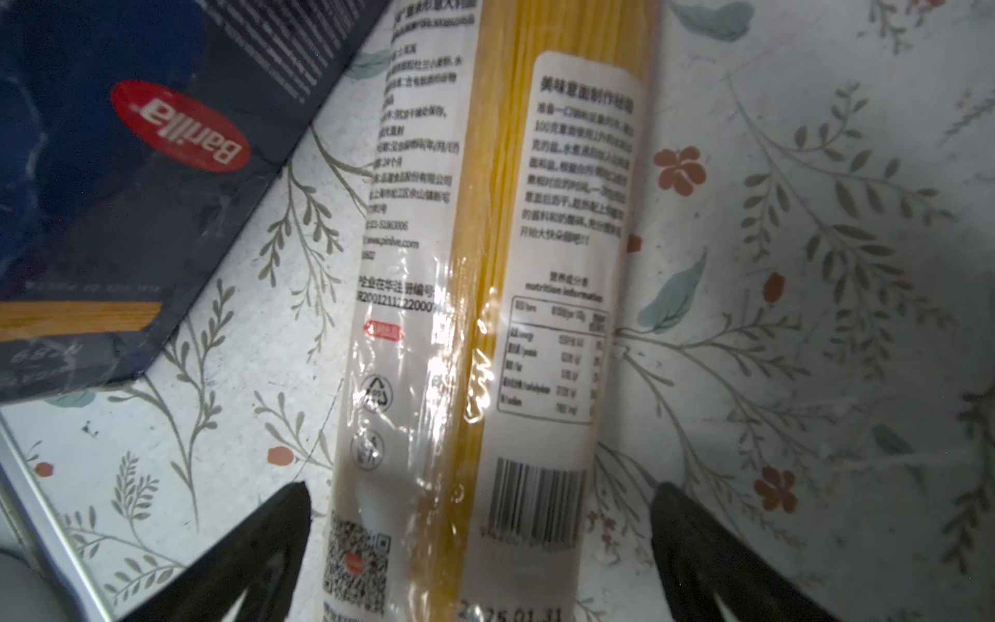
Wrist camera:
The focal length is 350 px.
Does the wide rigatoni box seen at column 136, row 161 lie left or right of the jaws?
left
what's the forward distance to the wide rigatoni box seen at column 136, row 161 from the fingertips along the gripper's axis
3.2 centimetres
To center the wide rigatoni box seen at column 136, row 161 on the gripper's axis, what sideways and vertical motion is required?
left by 8.5 centimetres / up by 7.8 centimetres
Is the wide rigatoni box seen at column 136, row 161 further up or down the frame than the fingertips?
up
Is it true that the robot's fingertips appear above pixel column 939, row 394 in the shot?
no
